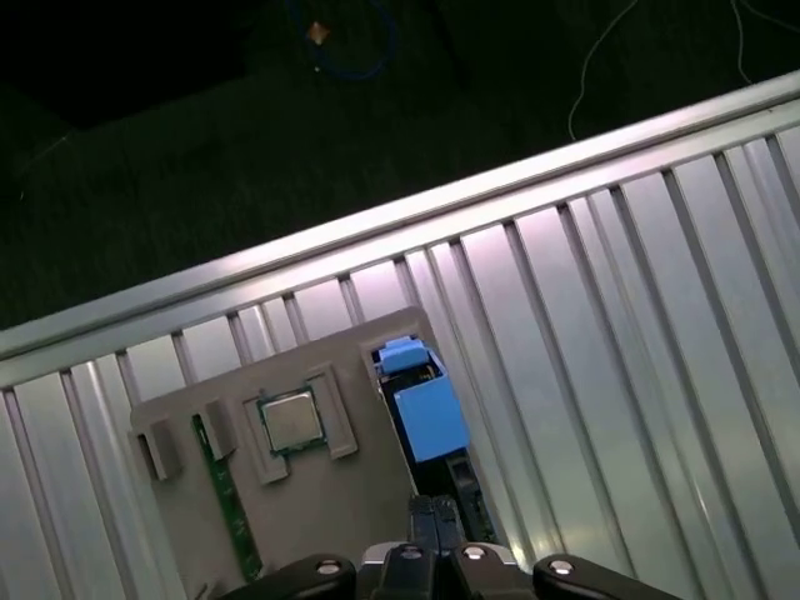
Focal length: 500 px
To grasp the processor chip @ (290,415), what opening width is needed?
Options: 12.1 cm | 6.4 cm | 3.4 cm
3.4 cm
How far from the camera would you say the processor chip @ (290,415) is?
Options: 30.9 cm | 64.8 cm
30.9 cm
